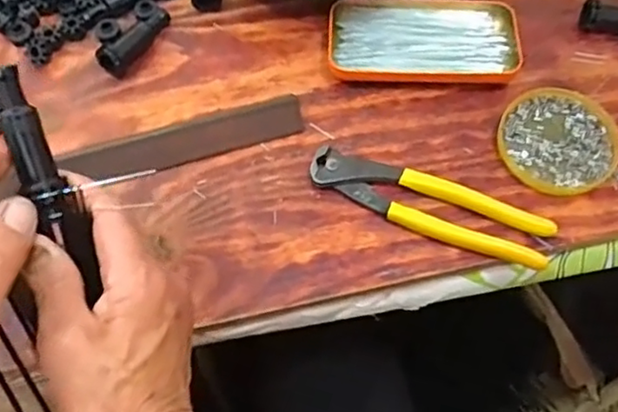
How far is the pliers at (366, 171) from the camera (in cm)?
43.7
